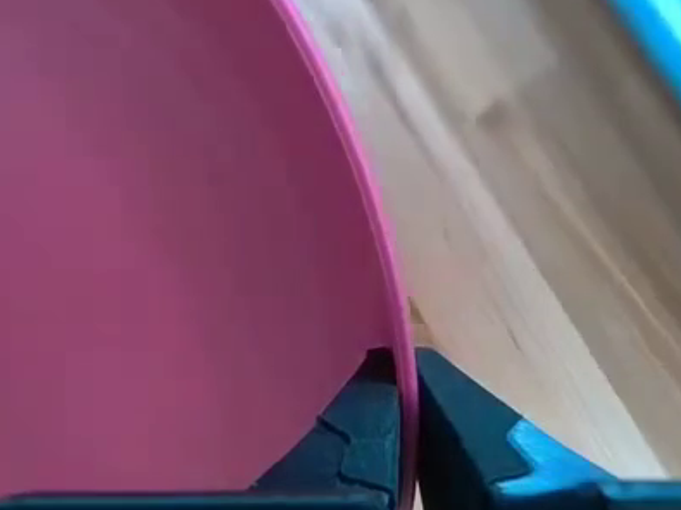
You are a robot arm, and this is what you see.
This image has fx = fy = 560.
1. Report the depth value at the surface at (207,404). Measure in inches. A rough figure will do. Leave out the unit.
5
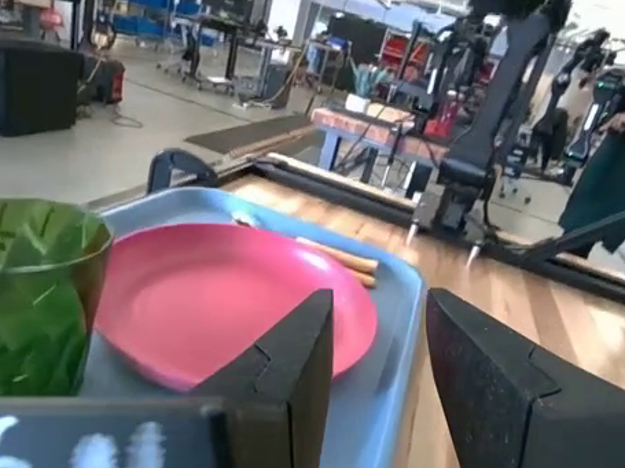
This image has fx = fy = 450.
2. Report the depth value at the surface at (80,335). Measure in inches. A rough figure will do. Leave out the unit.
11
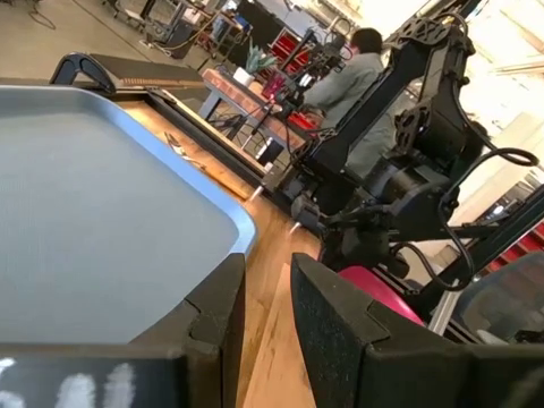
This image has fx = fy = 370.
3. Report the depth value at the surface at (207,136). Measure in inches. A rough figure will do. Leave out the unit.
32
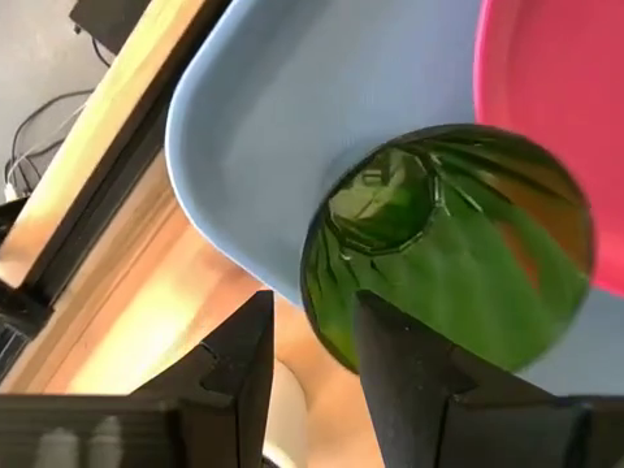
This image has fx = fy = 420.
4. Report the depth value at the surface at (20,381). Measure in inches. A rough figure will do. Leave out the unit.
11
